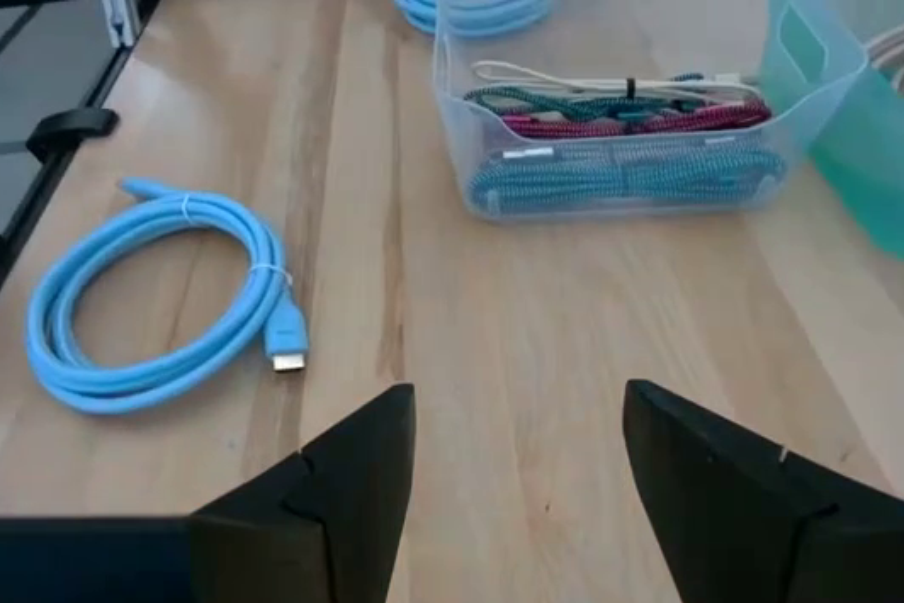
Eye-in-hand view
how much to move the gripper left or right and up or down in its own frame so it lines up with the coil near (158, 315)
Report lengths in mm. Shift 175 millimetres to the left and 49 millimetres down.
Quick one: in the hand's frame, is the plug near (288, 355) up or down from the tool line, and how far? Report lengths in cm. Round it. It's 6 centimetres down in the gripper's frame.
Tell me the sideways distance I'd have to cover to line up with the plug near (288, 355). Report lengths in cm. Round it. That's 10 centimetres to the left.
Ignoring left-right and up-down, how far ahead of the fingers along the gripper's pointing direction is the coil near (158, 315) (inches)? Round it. Looks like 7 inches.
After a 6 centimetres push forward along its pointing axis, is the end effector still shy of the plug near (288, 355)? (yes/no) yes
